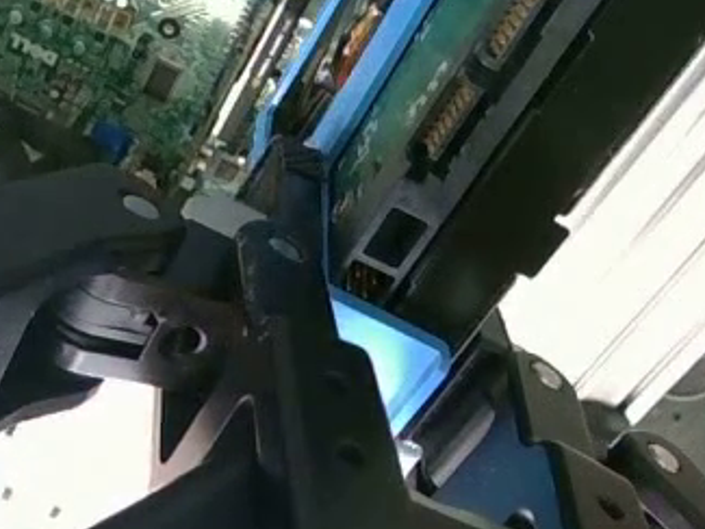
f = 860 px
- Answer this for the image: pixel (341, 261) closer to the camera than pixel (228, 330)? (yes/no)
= no
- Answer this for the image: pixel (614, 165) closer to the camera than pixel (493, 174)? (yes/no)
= no
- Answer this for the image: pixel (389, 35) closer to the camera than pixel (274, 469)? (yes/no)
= no
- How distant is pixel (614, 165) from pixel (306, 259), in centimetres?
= 44.8
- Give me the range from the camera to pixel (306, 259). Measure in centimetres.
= 11.7
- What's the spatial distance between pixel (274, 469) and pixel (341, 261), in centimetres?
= 5.6
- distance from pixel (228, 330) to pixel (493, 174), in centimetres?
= 4.3
